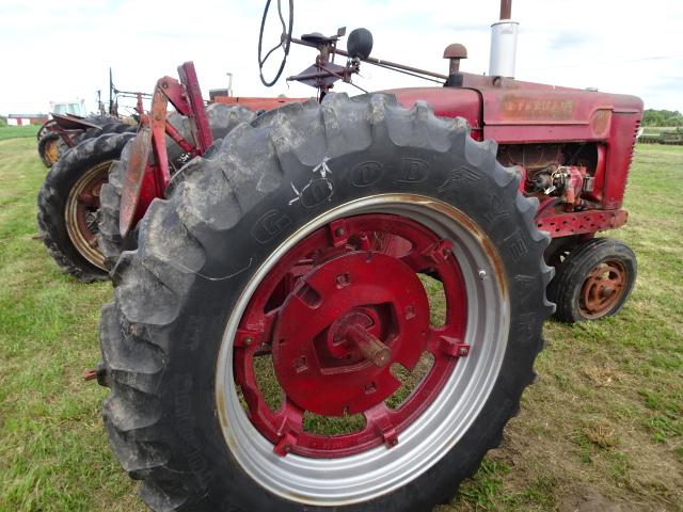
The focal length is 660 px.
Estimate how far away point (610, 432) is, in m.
2.54
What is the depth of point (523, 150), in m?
3.23
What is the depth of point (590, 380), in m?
2.95
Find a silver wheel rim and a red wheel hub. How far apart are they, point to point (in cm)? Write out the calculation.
Silver wheel rim: at (431, 422), depth ≈ 215.2 cm
Red wheel hub: at (351, 332), depth ≈ 200.4 cm
Offset in the image plane ≈ 40.7 cm
Depth offset = 215.2 - 200.4 = 14.8 cm
Distance = √(offset in the image plane² + depth offset²) = √(40.7² + 14.8²) = 43.3 cm
